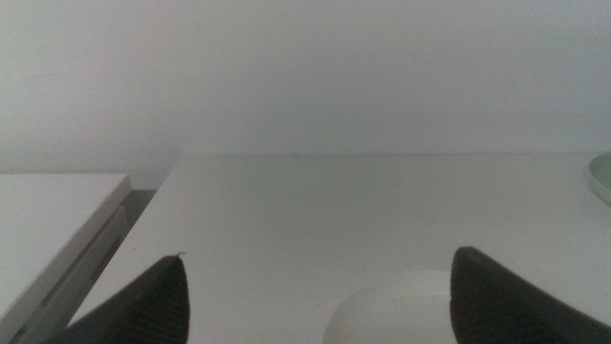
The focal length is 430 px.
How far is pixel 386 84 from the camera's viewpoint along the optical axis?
595 mm

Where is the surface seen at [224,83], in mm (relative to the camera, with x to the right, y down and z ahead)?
(-111, -123, 600)

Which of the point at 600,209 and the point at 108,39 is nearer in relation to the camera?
the point at 600,209

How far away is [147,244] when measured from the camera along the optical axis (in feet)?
1.494

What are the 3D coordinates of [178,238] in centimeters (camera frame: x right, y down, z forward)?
(-13.6, 7.1, 46.5)

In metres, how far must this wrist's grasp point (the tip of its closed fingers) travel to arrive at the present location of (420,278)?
0.281

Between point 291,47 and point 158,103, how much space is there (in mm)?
207

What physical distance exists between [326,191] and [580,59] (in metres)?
0.382

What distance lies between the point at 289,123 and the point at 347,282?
0.291 metres

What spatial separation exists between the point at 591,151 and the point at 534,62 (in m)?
0.173

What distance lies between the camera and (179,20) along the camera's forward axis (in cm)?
56.4

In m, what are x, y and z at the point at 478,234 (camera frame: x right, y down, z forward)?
(0.183, 0.066, 0.459)

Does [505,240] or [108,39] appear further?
[108,39]

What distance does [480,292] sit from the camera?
10.1 cm

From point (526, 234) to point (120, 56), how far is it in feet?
1.790

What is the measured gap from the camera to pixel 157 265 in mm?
110

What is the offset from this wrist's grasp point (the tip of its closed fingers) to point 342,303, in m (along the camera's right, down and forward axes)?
(0.027, 0.077, 0.238)

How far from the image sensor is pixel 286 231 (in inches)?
18.58

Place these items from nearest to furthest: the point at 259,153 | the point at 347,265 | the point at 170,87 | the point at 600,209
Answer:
the point at 347,265, the point at 600,209, the point at 170,87, the point at 259,153

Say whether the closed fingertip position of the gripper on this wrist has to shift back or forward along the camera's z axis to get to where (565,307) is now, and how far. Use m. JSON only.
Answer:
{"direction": "back", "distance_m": 0.034}

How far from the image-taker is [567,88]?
59.3 cm

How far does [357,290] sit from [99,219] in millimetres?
343

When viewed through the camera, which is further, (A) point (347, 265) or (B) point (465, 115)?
(B) point (465, 115)

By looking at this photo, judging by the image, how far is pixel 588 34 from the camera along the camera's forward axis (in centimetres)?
56.0

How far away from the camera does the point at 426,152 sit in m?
0.641

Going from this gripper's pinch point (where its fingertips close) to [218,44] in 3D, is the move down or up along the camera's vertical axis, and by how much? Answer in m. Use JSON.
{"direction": "up", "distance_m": 0.201}

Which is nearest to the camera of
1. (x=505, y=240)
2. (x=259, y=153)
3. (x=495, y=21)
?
(x=505, y=240)
